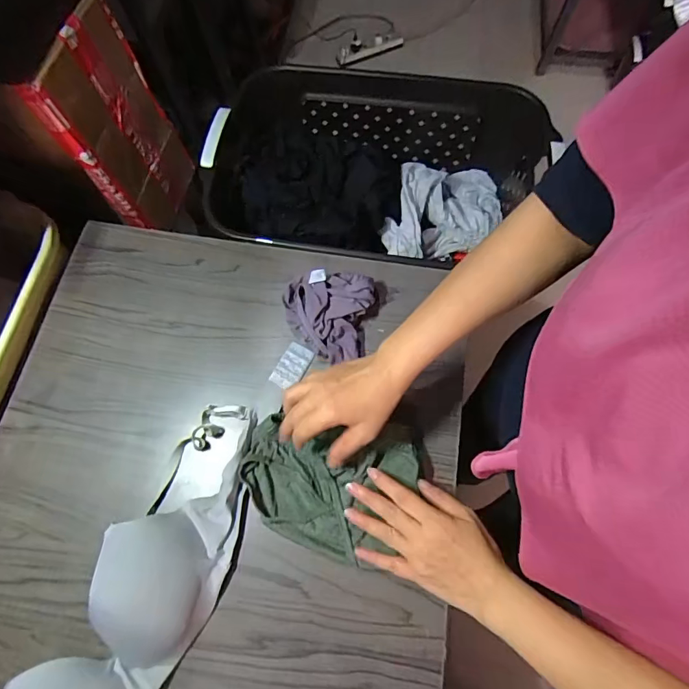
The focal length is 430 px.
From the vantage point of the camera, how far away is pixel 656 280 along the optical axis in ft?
0.71

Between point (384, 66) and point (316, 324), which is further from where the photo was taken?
point (384, 66)

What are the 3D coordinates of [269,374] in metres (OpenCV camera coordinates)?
(-0.101, 0.037, 0.585)

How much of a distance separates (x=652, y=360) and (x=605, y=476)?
8.6 centimetres

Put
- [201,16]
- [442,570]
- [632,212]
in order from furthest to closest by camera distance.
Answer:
1. [201,16]
2. [442,570]
3. [632,212]

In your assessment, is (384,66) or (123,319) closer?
(123,319)

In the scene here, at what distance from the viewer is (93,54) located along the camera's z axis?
0.58 m

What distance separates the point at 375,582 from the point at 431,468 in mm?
139

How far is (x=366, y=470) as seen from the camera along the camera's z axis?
510mm

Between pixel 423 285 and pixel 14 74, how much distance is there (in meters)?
0.65

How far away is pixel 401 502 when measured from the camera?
47.8 centimetres

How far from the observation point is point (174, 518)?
1.707 ft

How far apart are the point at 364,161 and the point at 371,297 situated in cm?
31.4

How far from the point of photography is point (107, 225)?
654mm

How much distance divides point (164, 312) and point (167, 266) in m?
0.07

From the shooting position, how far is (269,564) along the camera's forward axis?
52.0 cm

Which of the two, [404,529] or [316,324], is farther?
[316,324]

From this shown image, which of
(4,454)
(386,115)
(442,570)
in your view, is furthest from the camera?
(386,115)

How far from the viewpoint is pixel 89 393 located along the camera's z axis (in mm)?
579

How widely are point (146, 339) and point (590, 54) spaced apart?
2113 millimetres

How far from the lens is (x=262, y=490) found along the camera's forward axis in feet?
1.73

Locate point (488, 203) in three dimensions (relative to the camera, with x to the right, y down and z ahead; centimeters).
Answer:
(27.6, -27.4, 82.8)

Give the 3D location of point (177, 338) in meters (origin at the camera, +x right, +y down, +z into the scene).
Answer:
(-0.236, -0.011, 0.604)
